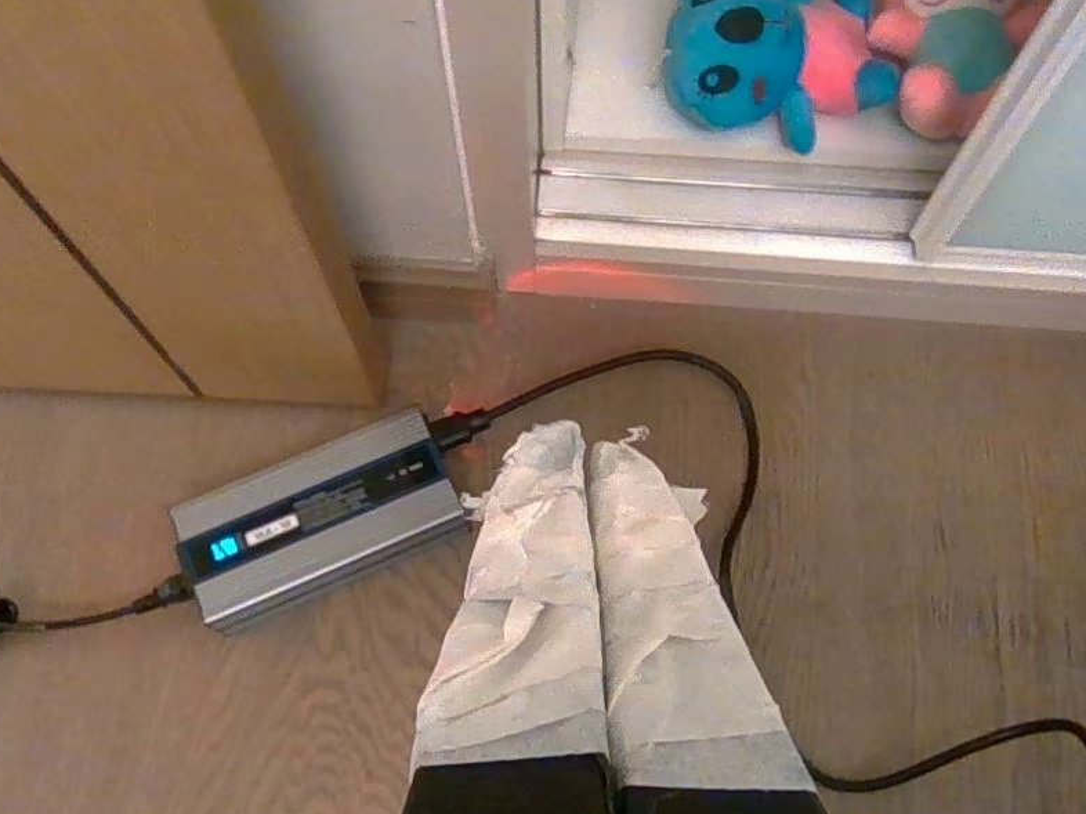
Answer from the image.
Q: Measure the width of the grey power adapter from the image. A rough figure will do.
A: I'd say 4 inches.
Q: How far does the grey power adapter extend at its longest? A rough figure will do.
A: I make the grey power adapter about 9 inches.
Q: What's the z-distance of the teal-blue toy near [731, 51] from the camera? A rough figure will do.
A: It's about 28 inches away.
Q: What's the length of the vector from the teal-blue toy near [731, 51] to the pink toy near [954, 51]? A rough figure will do.
A: 7 inches or so.
